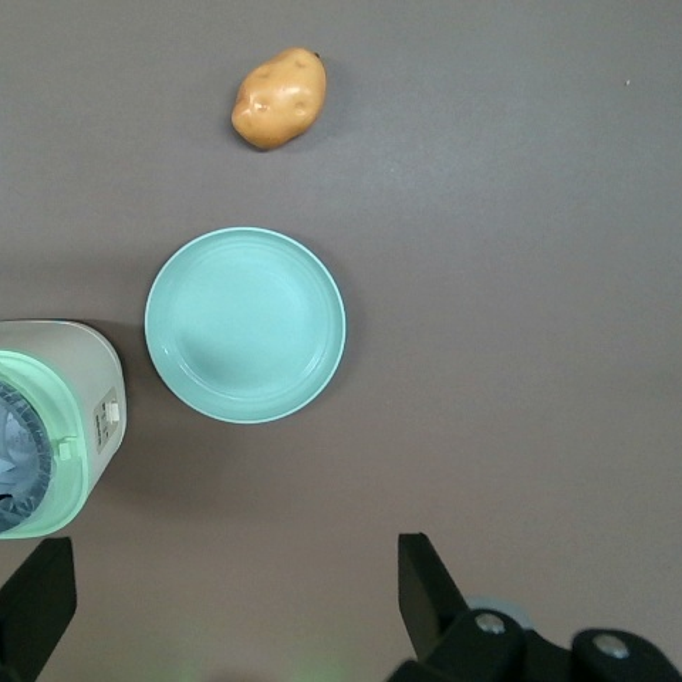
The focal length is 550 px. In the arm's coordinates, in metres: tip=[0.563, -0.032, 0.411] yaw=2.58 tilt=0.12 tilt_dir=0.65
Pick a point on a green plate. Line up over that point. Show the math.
Green plate: pixel (246, 313)
Where the gripper would land: (285, 296)
Offset right in the picture: about -0.040 m
Offset up in the picture: about -0.017 m
Picture right, in the arm's axes = (cos(yaw), sin(yaw)) = (cos(2.58), sin(2.58)) = (-0.846, 0.533)
Picture up, in the arm's axes = (-sin(yaw), cos(yaw)) = (-0.533, -0.846)
Move = offset right * picture right + offset up * picture up = -0.040 * (-0.846, 0.533) + (-0.017) * (-0.533, -0.846) = (0.043, -0.007) m
New position = tip + move = (0.563, -0.032) + (0.043, -0.007) = (0.606, -0.039) m
Length of the move = sqrt(0.043^2 + (-0.007)^2) = 0.044 m
Lined up already (within 0.02 m)? 0.044 >= 0.02, so no
